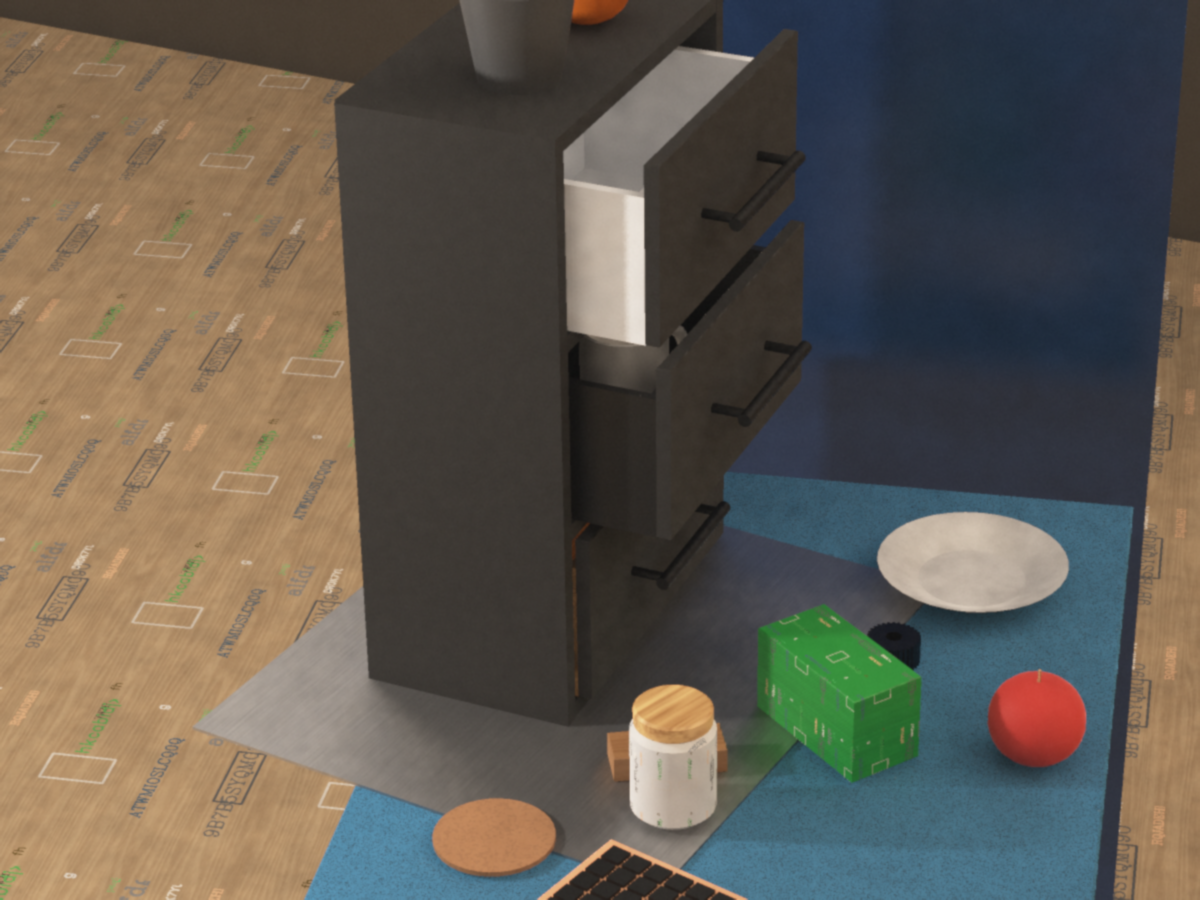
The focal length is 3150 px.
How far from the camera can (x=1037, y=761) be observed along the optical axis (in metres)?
2.409

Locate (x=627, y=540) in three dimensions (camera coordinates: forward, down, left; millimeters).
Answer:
(2497, 72, -22)

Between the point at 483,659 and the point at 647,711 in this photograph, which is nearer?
the point at 647,711

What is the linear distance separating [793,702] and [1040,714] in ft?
0.637

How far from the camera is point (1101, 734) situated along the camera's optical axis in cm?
247.2

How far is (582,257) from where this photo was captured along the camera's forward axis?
2303 mm

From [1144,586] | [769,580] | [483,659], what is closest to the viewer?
[483,659]

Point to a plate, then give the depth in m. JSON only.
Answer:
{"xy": [973, 562], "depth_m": 2.686}

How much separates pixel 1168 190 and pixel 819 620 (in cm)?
57.6

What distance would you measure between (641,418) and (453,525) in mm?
190

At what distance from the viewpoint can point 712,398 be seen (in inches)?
94.94

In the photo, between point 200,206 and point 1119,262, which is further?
point 200,206

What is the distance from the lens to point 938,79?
2.772m

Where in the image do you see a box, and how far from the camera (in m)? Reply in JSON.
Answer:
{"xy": [839, 692], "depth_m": 2.392}

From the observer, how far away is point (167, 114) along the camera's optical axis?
594.3 cm

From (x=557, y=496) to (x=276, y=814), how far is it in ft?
5.604

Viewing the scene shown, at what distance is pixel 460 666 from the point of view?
2.504 meters

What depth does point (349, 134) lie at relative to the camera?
2.310 m

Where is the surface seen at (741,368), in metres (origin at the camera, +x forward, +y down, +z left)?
(2.461, -0.064, -0.111)
